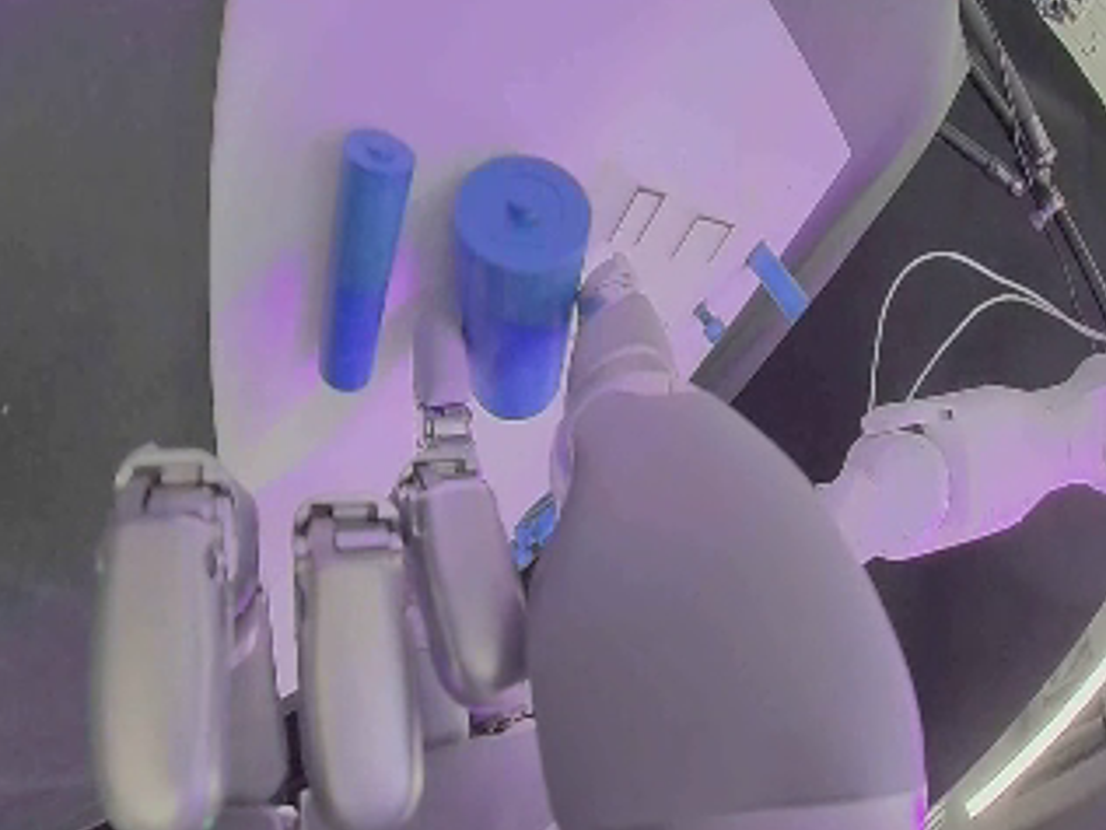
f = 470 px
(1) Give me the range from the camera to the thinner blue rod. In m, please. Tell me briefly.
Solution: Maybe 0.085 meters.
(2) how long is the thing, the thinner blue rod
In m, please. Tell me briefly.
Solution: 0.049 meters, roughly.
